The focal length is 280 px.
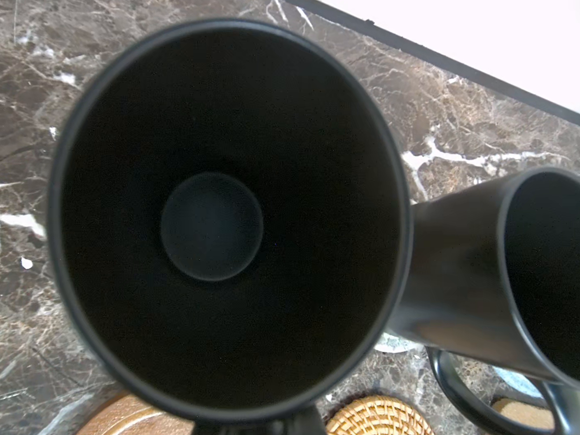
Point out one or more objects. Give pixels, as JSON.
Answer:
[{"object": "black cup", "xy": [223, 218]}]

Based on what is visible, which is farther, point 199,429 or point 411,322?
point 411,322

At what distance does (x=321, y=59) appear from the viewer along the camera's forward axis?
77 millimetres

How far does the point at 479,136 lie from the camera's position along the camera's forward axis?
0.909 feet

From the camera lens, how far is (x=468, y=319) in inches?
4.92

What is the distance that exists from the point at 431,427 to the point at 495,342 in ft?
0.43

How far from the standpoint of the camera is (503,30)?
29.0 cm

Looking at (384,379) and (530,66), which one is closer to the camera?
(384,379)

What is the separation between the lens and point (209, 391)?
0.06m

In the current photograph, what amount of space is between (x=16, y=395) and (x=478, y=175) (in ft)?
1.17

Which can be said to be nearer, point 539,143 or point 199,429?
point 199,429

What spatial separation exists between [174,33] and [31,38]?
16.8 centimetres

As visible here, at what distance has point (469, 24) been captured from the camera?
28.5 centimetres

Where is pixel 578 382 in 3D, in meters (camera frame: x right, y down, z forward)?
(0.101, 0.054, 0.112)

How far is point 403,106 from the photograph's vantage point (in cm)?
25.1

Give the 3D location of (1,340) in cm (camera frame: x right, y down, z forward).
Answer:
(-14.9, 5.9, 12.5)

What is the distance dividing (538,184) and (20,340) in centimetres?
25.5

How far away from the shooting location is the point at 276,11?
22.1 cm
